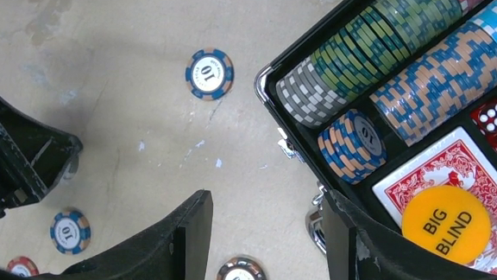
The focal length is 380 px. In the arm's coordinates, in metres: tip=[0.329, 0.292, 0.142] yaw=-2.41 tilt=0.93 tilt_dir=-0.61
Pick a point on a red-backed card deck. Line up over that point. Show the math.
Red-backed card deck: pixel (453, 163)
Where the gripper would land: (320, 179)
Gap right in the picture ≈ 0.085 m
Gap up in the picture ≈ 0.012 m
Picture right, in the arm's axes = (cos(yaw), sin(yaw)) = (cos(-2.41), sin(-2.41)) = (-0.744, -0.668)
Picture up, in the arm's axes = (-sin(yaw), cos(yaw)) = (0.668, -0.744)
Move = gap right × picture right + gap up × picture up = 0.085 × (-0.744, -0.668) + 0.012 × (0.668, -0.744) = (-0.055, -0.066) m
Goal = tip + move = (0.329, 0.292) + (-0.055, -0.066) = (0.274, 0.226) m
Length of the move = √((-0.055)² + (-0.066)²) = 0.086 m
Lined up before moving (within 0.02 m)? 0.086 ≥ 0.02, so no
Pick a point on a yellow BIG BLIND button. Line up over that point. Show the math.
Yellow BIG BLIND button: pixel (445, 219)
Where the gripper would land: (320, 179)
Gap right in the picture ≈ 0.080 m
Gap up in the picture ≈ -0.020 m
Picture right, in the arm's axes = (cos(yaw), sin(yaw)) = (cos(-2.41), sin(-2.41)) = (-0.744, -0.668)
Picture up, in the arm's axes = (-sin(yaw), cos(yaw)) = (0.668, -0.744)
Move = gap right × picture right + gap up × picture up = 0.080 × (-0.744, -0.668) + (-0.020) × (0.668, -0.744) = (-0.073, -0.039) m
Goal = tip + move = (0.329, 0.292) + (-0.073, -0.039) = (0.256, 0.253) m
Length of the move = √((-0.073)² + (-0.039)²) = 0.083 m
Lined up before moving (within 0.02 m)? 0.083 ≥ 0.02, so no
